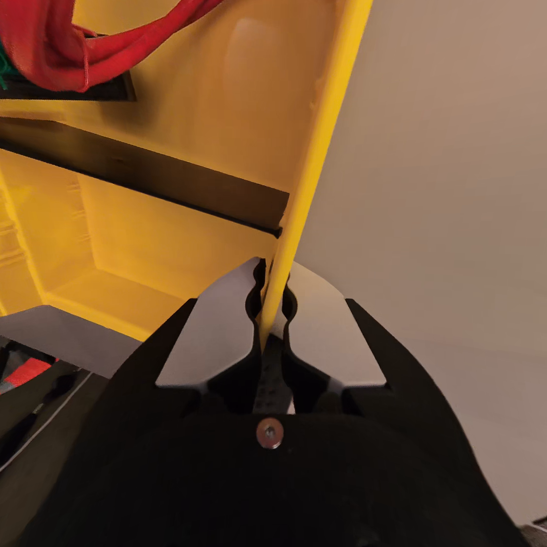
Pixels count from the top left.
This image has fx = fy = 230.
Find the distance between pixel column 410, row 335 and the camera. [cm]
About 19.2 centimetres.
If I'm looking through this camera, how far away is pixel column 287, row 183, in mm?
It's 153 millimetres away.
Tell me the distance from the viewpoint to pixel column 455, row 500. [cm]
Close to 4.1 centimetres.
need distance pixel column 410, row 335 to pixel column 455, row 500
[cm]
Approximately 17.2 centimetres.
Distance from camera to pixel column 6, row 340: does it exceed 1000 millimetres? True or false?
True.
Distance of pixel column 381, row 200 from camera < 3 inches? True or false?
False.
